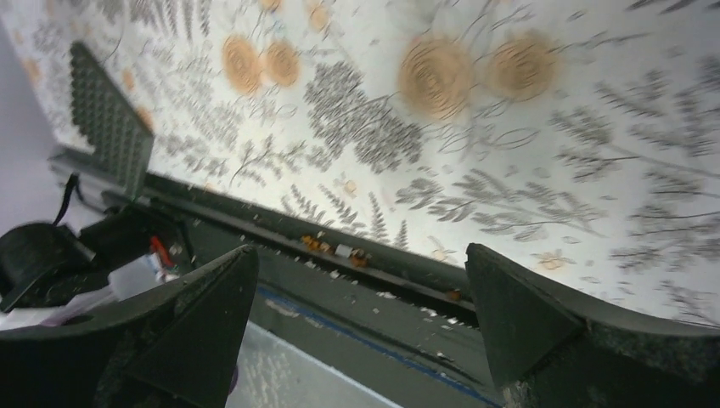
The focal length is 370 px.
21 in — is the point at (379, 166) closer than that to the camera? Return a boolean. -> true
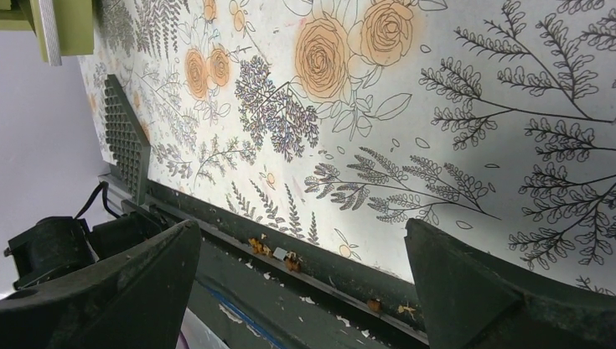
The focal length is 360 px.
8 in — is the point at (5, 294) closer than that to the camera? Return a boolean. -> false
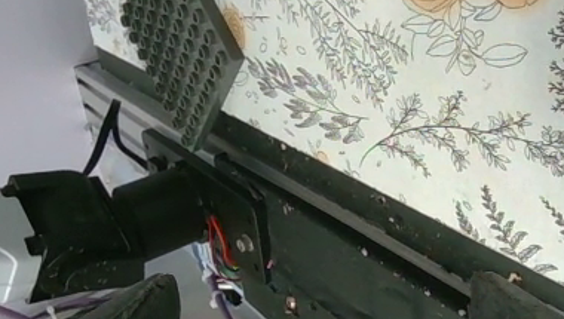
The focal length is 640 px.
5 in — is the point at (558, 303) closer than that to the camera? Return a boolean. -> false
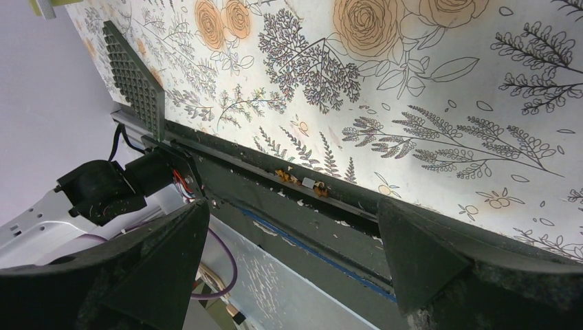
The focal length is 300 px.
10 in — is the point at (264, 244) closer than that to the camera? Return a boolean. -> false
